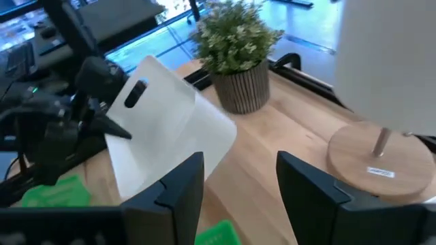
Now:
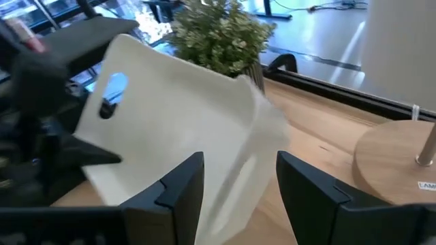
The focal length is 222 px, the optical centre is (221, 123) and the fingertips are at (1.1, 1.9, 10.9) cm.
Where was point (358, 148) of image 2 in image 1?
[333, 138]
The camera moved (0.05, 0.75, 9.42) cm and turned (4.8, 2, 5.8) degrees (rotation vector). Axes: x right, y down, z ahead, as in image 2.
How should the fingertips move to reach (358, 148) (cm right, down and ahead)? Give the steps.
In image 1: (333, 138)
Lens distortion: small
With the camera's turn undone = (333, 138) rotated by (-4.8, -2, -5.8) degrees = (326, 145)
Parallax in x = 326 - 358 = -32 px
Pixels from centre = 326 - 221 = 105 px
Depth = (focal length * move right - pixels from centre * move ahead) / parallax = (222 * 0.05 - 105 * 9.42) / (-32) = (11.1 - 989.1) / (-32) = -978 / (-32) = 30.6 cm
Right of the camera: about 19.2 cm
Down from the camera: about 3.5 cm
From the fingertips = (right, down, depth) - fingertips = (19.2, 3.5, 30.6) - (1.1, 1.9, 10.9) = (18.1, 1.6, 19.7) cm
Would closing now pinch that exact spot? no
